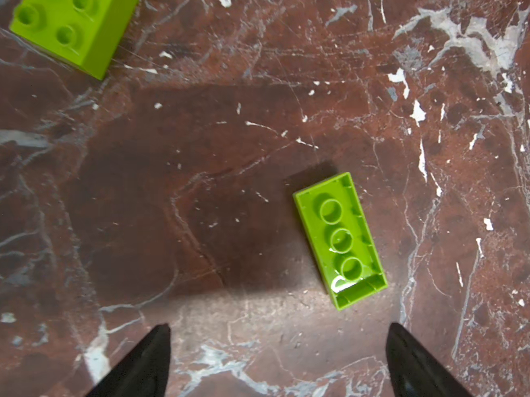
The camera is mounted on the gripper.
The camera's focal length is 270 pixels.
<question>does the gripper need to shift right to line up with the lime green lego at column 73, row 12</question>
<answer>No.</answer>
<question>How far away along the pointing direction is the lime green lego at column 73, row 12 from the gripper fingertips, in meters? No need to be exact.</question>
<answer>About 0.08 m, forward only.</answer>
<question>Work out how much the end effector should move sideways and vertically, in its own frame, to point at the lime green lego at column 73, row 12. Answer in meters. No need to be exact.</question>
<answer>The gripper should go 0.09 m to the left and 0.10 m up.</answer>
